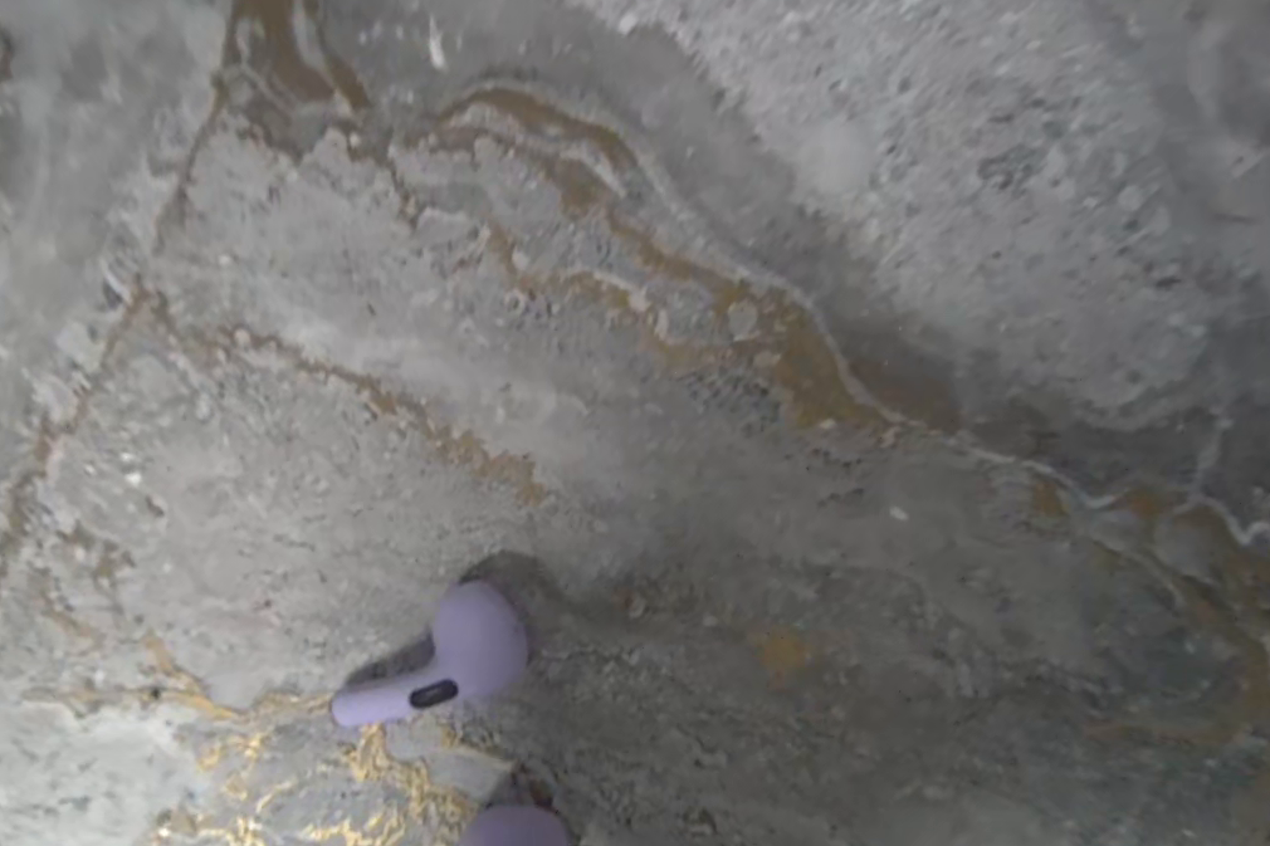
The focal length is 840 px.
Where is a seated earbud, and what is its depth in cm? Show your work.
Position in the image: (478, 627)
Edge pixels: (389, 720), (513, 607)
Size in pixels = √((513 − 389)² + (720 − 607)²) = 168 px
Real size ≈ 2.5 cm
Distance from the camera = focal length × real size / size in pixels = 840 × 2.5 / 168 = 12.5 cm
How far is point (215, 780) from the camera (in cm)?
13.8
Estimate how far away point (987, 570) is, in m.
0.134
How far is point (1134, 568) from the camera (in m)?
0.133
